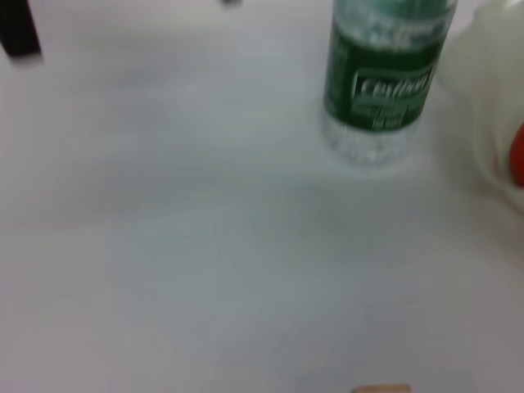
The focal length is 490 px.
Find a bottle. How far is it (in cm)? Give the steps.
Position in the image: (386, 41)
Endpoints: (327, 74), (429, 85)
Apparent span = sqrt((429 - 327)^2 + (85 - 74)^2) = 103 px
Actual span: about 5.5 cm
Depth = focal length * actual span / apparent span = 490 * 5.5 / 103 = 26.2 cm
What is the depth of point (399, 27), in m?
0.23
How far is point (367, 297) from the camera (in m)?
0.25
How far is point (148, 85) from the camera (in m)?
0.35
